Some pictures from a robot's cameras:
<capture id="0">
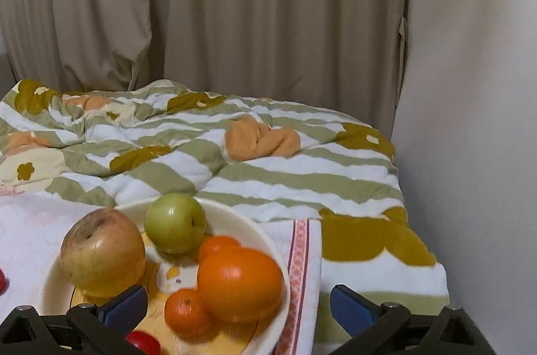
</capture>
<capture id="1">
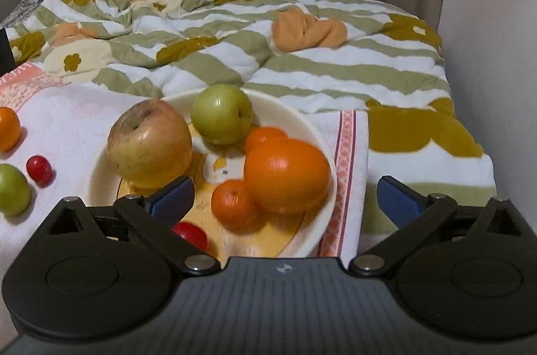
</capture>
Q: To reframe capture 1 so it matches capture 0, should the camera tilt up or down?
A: up
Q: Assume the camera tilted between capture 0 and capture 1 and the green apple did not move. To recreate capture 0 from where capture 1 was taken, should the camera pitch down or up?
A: up
